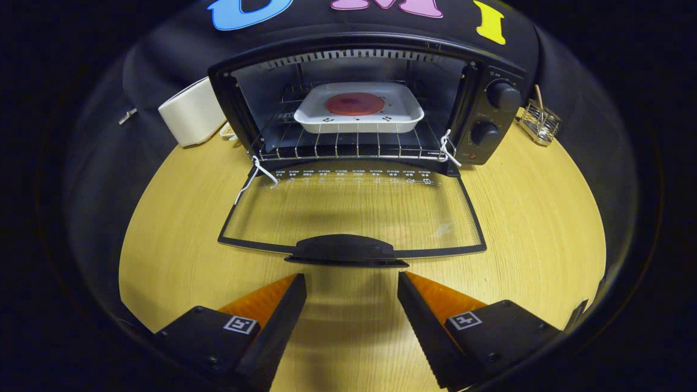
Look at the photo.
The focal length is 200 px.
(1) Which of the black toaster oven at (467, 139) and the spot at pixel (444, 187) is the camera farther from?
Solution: the spot at pixel (444, 187)
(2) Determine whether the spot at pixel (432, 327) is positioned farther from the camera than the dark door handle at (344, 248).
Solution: no
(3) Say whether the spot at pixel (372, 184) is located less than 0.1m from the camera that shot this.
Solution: no
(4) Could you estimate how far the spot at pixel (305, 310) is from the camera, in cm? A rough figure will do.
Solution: 16cm
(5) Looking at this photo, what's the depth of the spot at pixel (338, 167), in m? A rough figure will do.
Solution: 0.26m
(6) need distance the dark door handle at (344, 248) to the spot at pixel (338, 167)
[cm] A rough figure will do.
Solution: 13cm
